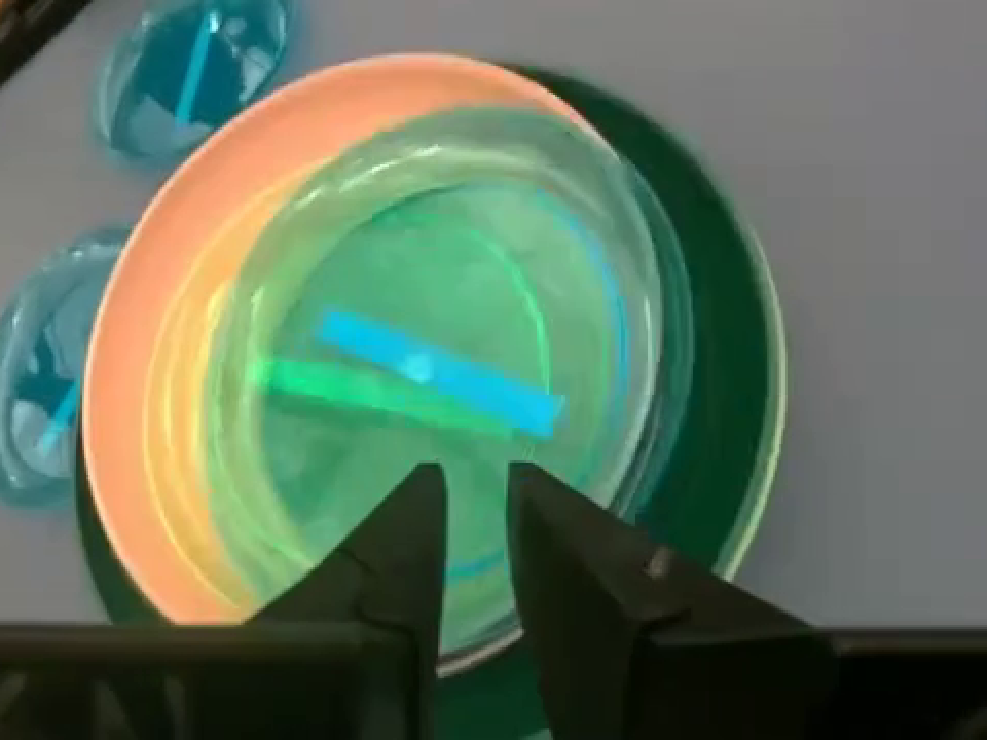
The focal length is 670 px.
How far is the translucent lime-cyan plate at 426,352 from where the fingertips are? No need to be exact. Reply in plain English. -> Distance from the fingertips to the translucent lime-cyan plate at 426,352: 11 cm.
